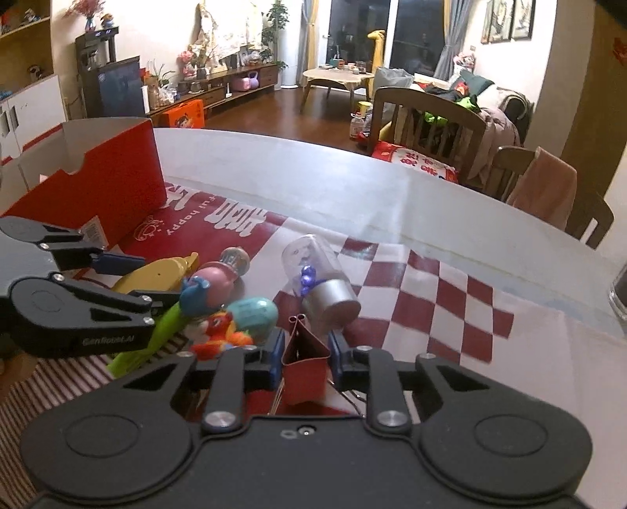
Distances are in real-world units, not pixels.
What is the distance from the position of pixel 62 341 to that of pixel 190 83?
325.7 centimetres

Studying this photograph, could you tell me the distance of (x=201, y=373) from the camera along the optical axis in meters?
0.09

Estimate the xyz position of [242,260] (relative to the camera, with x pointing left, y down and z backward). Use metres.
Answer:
(0.052, -0.006, -0.231)

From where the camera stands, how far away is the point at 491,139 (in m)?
1.28

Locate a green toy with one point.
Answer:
(157, 341)

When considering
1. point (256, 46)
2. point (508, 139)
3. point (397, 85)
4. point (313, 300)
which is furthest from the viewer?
point (256, 46)

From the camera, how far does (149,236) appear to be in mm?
280

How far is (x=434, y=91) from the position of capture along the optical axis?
1.84m

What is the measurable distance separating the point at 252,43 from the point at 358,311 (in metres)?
4.28

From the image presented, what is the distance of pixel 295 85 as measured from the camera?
4.07 m

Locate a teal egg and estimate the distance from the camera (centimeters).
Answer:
(253, 313), 19.7 centimeters

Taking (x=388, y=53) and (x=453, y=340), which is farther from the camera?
(x=388, y=53)

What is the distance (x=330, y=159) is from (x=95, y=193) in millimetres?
328

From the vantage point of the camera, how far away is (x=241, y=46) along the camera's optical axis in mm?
2917

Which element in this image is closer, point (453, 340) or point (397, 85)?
point (453, 340)

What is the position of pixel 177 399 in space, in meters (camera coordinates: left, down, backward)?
(0.034, 0.034, -0.065)

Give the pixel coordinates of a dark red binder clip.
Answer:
(304, 372)

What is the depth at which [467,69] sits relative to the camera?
303.2 centimetres

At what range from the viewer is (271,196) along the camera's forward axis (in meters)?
0.34

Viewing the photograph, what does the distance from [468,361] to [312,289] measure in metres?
0.14

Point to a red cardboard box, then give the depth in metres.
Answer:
(98, 176), 0.217 metres
